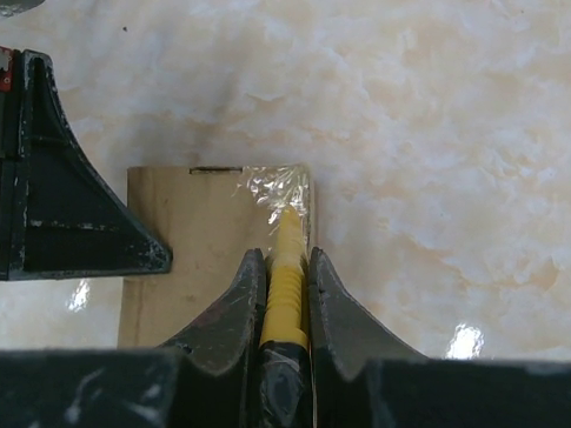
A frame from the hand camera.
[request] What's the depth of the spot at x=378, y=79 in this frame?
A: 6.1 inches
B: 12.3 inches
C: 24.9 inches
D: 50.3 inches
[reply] B: 12.3 inches
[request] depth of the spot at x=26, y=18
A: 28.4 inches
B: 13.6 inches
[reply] B: 13.6 inches
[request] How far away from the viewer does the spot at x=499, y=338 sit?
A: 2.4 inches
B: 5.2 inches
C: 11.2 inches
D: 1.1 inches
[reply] C: 11.2 inches
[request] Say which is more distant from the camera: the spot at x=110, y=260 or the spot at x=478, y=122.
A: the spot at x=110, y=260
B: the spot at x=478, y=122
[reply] B: the spot at x=478, y=122
